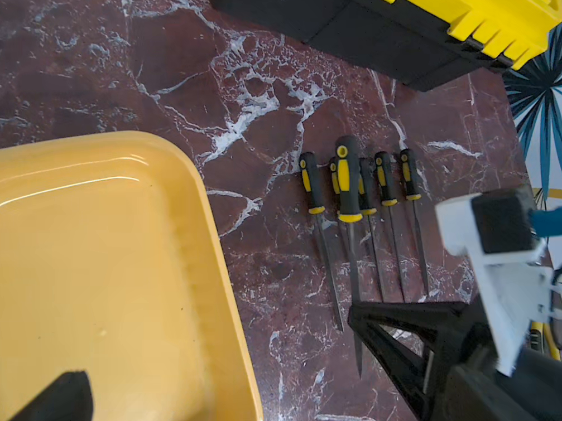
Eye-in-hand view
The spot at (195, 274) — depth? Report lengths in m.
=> 0.31 m
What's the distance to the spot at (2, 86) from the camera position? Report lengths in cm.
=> 27 cm
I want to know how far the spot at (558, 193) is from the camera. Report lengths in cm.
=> 69 cm
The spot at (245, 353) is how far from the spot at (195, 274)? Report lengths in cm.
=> 7 cm
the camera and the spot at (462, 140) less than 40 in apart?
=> Yes
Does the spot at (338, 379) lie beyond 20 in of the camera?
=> No
